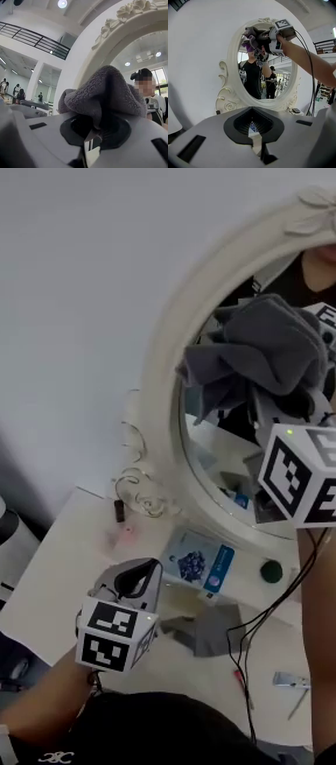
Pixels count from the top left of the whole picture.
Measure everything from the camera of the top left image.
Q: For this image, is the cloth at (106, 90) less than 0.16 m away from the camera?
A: yep
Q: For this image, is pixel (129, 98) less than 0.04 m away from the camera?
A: nope
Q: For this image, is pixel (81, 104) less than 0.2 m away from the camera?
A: yep
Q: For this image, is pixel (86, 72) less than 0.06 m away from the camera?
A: nope
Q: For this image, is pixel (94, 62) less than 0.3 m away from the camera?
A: yep
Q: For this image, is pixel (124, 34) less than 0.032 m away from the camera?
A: nope
